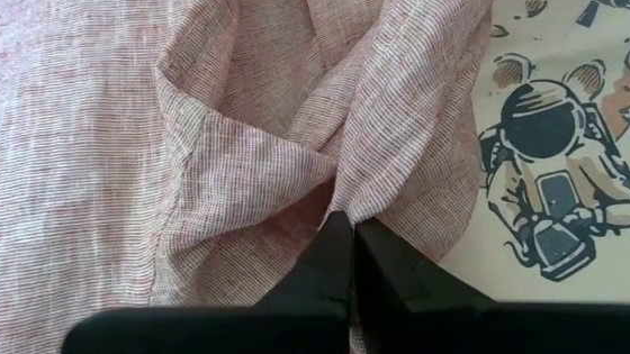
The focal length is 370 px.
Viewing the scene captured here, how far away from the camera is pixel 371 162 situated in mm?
109

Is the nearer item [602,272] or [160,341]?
[160,341]

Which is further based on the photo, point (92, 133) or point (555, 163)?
point (555, 163)

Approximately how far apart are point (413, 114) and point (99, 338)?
94mm

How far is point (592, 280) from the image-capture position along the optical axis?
0.175 metres

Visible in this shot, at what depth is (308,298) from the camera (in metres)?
0.061

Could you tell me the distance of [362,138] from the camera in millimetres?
109

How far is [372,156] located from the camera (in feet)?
0.356

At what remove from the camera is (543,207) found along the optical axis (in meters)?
0.178

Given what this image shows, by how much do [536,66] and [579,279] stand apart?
10.4 cm

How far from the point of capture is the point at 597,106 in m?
0.175

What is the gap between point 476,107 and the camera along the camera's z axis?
7.20 inches

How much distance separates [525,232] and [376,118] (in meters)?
0.119

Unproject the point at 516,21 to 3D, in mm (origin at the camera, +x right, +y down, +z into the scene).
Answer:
(100, -77, 180)

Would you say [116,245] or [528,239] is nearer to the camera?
[116,245]

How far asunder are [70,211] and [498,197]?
18.5cm

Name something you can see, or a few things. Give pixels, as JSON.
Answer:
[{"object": "pink garment", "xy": [336, 196]}]

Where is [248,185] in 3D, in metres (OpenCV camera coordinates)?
(-0.021, 0.003, 0.114)
